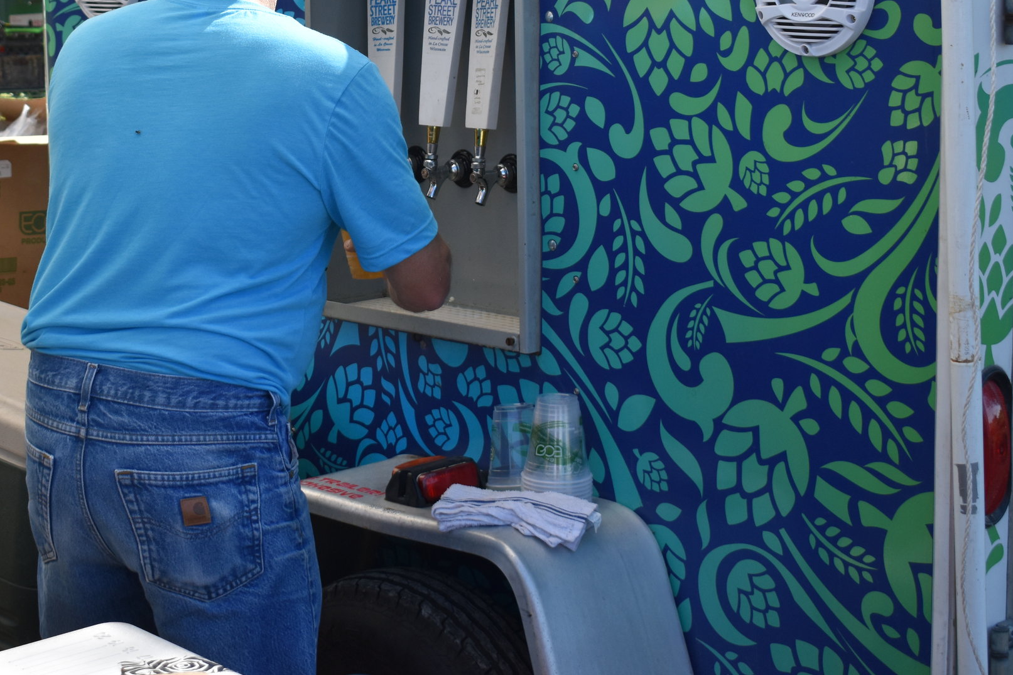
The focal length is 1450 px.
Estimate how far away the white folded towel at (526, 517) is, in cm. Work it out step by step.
Edges: (435, 503), (598, 527)
Real size ~ 28.5 cm
Apparent size = sqrt((598 - 435)**2 + (527 - 503)**2) = 165 px
Distance = focal length * real size / apparent size = 1450 * 28.5 / 165 = 250.5 cm
